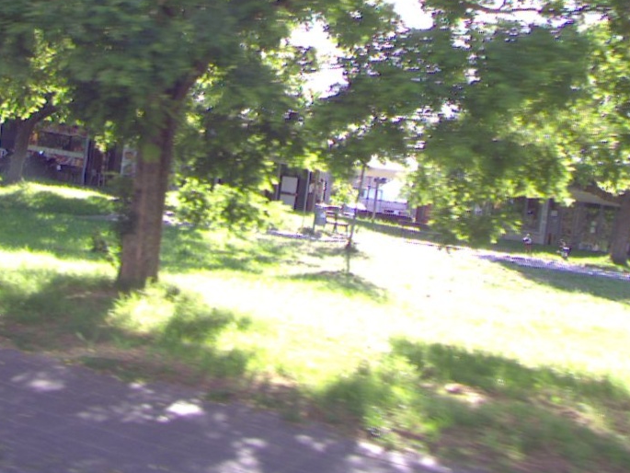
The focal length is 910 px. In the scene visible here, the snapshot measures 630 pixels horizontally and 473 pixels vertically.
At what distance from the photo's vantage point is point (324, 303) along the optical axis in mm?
13442

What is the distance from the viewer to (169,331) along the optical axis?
26.0 feet

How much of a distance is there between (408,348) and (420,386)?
230 centimetres

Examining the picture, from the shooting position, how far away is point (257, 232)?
35.6 feet

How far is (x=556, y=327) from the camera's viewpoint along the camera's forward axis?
16.6 m

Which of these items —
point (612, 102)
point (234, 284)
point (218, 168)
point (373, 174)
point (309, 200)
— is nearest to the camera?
point (373, 174)

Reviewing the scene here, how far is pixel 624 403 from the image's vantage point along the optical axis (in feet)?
27.9

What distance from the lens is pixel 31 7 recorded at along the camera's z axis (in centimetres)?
468

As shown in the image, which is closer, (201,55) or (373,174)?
(201,55)

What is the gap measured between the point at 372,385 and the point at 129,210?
3785 mm

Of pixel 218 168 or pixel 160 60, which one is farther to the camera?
pixel 218 168

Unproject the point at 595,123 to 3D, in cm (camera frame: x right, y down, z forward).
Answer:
(342, -138, 1231)

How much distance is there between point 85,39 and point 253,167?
5.39m

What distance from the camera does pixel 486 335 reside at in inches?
504

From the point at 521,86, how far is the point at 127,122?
125 inches

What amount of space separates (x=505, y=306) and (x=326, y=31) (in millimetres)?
13841

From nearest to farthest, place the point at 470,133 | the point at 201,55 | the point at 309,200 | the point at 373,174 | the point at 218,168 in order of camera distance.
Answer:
the point at 201,55
the point at 470,133
the point at 373,174
the point at 218,168
the point at 309,200

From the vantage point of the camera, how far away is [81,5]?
4572 millimetres

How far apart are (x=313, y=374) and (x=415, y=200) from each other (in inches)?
242

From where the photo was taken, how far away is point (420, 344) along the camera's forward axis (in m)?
10.1

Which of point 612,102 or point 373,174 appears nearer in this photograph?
point 373,174

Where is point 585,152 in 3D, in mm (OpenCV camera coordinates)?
(3331, -1044, 12436)

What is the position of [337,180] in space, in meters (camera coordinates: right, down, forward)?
(0.13, -0.38, 6.55)
